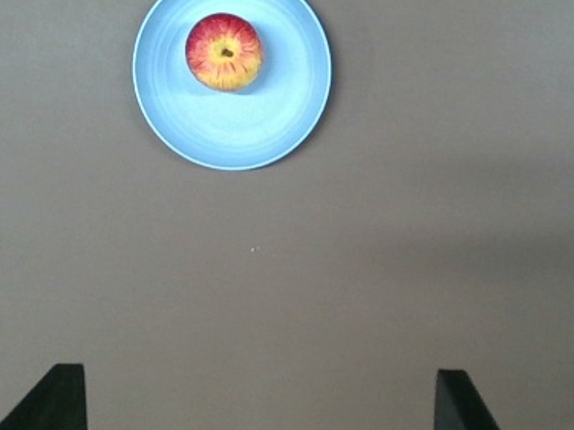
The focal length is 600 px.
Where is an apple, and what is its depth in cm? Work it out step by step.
Location: (224, 49)
Opposite edges: (224, 13), (224, 91)
Apparent span = 91 - 13 = 78 px
Actual span: about 7.2 cm
Distance = focal length * actual span / apparent span = 600 * 7.2 / 78 = 55.4 cm
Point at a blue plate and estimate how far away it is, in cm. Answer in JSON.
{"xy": [227, 130], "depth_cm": 61.8}
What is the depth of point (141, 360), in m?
0.668
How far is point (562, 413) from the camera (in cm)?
65.3
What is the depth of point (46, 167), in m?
0.642
